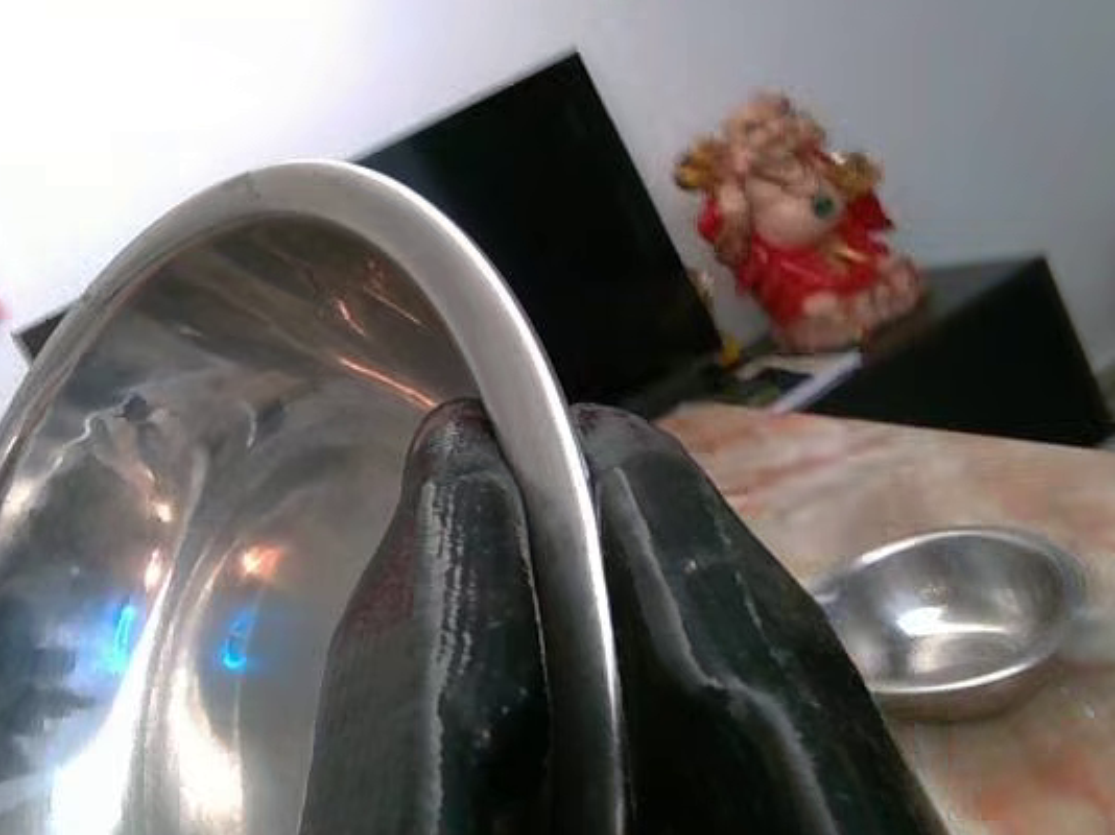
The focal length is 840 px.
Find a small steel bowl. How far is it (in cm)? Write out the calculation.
Pixel: (938, 616)
Opposite edges: (920, 535), (1018, 698)
Span in the image = sqrt((1018 - 920)**2 + (698 - 535)**2) = 190 px
True span ~ 8.6 cm
Distance from the camera = focal length * true span / span in the image = 840 * 8.6 / 190 = 38.0 cm
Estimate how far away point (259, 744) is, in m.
0.155
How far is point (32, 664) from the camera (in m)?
0.172
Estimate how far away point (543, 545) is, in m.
0.070
